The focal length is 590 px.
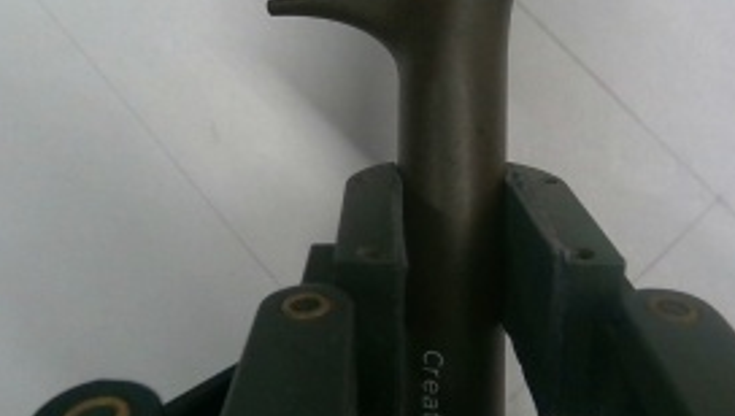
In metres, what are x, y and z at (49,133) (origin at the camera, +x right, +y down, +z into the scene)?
(-0.080, -0.019, 0.152)

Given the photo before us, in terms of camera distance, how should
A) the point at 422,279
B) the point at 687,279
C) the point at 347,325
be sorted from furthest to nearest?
the point at 687,279 → the point at 422,279 → the point at 347,325

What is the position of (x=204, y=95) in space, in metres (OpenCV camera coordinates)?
(-0.041, -0.029, 0.151)

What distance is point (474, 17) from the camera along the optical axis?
0.085m

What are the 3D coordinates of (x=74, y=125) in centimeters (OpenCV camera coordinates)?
(-7.4, -2.1, 15.2)

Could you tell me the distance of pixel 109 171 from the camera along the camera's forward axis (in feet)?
0.490

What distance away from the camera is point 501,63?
0.088 metres

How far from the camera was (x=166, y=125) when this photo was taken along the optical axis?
5.91 inches

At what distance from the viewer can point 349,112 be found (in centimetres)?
14.7

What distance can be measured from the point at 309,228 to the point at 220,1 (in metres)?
0.065

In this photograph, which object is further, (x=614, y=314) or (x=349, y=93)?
(x=349, y=93)

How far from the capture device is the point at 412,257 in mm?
89

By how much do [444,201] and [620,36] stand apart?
0.293ft

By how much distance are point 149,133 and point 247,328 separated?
0.180 ft

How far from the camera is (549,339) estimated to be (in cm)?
7.4

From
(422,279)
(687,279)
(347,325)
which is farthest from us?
(687,279)

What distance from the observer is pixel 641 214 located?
13.8cm

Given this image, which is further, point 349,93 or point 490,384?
point 349,93

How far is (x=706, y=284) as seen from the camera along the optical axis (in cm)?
13.5

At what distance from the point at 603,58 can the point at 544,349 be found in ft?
0.317

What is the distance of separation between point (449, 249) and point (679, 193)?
0.082 meters
